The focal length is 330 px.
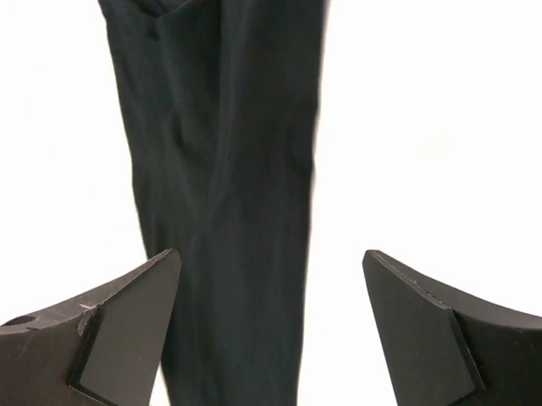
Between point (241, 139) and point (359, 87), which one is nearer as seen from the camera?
point (359, 87)

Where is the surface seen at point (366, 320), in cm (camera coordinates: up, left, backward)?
(-8.2, -6.5, -23.6)

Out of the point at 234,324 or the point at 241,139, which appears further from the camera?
the point at 234,324

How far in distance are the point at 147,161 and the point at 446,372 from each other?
352 mm

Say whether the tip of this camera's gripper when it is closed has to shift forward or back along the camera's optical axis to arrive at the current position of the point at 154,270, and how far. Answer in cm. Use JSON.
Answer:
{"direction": "back", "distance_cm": 2.9}

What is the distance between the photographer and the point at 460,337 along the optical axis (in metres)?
0.07

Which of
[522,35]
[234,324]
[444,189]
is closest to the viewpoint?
[522,35]

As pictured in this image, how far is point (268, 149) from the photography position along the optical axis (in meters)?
0.25

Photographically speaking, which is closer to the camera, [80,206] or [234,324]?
[234,324]

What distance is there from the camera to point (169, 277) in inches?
5.35

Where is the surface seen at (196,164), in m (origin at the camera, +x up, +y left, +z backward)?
(0.038, 0.073, -0.308)

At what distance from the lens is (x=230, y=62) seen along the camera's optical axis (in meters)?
0.25

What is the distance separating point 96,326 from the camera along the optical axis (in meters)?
0.08

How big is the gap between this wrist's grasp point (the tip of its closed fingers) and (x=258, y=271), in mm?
147

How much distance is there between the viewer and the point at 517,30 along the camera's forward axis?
147 millimetres

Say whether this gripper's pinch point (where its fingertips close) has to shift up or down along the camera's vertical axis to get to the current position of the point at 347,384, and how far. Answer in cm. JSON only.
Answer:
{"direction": "down", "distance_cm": 11.8}

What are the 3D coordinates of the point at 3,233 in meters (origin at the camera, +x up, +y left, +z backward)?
(-0.056, 0.549, -0.666)

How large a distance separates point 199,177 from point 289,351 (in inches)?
6.95

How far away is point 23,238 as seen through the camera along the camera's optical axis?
0.67m

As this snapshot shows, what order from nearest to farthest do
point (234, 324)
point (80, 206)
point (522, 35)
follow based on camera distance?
1. point (522, 35)
2. point (234, 324)
3. point (80, 206)

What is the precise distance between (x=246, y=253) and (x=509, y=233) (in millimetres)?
194

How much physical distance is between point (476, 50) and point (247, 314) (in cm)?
26.4

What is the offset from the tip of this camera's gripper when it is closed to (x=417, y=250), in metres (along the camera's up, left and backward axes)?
(-0.004, -0.088, -0.052)

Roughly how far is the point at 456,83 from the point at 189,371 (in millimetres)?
423

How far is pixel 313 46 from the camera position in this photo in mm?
208

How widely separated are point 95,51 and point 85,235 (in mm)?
297

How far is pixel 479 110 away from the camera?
0.16 metres
